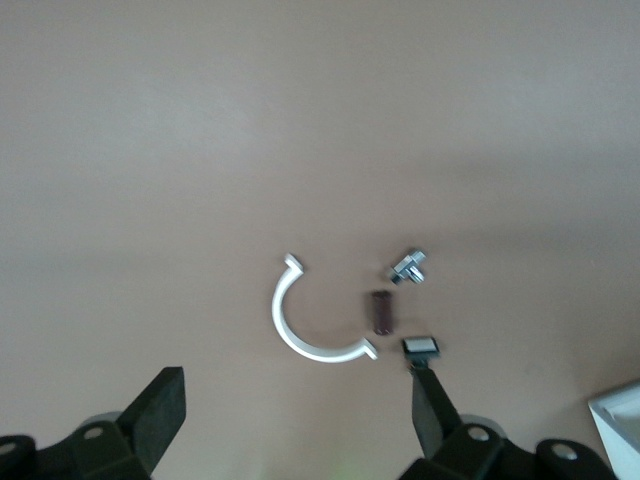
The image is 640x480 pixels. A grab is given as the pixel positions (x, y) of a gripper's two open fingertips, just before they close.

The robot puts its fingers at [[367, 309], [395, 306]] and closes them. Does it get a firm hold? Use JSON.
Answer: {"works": true}

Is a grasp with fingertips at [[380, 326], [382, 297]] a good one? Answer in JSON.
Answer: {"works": false, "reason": "too_narrow"}

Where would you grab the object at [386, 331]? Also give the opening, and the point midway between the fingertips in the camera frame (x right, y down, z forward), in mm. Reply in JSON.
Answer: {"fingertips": [[365, 311], [397, 310]], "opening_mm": 47, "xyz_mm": [87, 99, 578]}

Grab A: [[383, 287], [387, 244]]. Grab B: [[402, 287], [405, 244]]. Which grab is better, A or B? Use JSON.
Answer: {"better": "B", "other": "slips"}

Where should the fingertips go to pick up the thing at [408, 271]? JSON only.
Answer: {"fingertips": [[381, 277], [430, 250]]}

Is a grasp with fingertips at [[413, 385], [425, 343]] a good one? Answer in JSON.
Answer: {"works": false, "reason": "finger_hits_object"}

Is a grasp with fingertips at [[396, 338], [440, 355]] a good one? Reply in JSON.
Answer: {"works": true}

